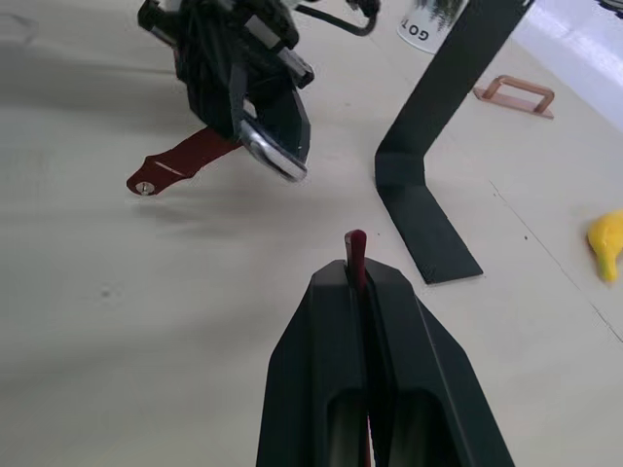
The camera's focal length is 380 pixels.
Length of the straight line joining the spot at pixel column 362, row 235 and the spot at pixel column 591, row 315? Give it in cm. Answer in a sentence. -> The 3D distance between the spot at pixel column 362, row 235 and the spot at pixel column 591, row 315 comes to 32.1 cm.
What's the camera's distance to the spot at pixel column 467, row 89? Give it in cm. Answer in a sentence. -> In this image, the depth of the spot at pixel column 467, row 89 is roughly 28.0 cm.
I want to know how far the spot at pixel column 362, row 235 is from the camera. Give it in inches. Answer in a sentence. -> The distance between the lens and the spot at pixel column 362, row 235 is 3.2 in.
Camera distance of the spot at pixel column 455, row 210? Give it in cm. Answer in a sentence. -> Seen from the camera, the spot at pixel column 455, row 210 lies at a depth of 34.1 cm.
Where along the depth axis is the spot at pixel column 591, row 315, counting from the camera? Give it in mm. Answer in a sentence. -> In this image, the depth of the spot at pixel column 591, row 315 is roughly 308 mm.
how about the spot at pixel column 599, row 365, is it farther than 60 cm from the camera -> nope
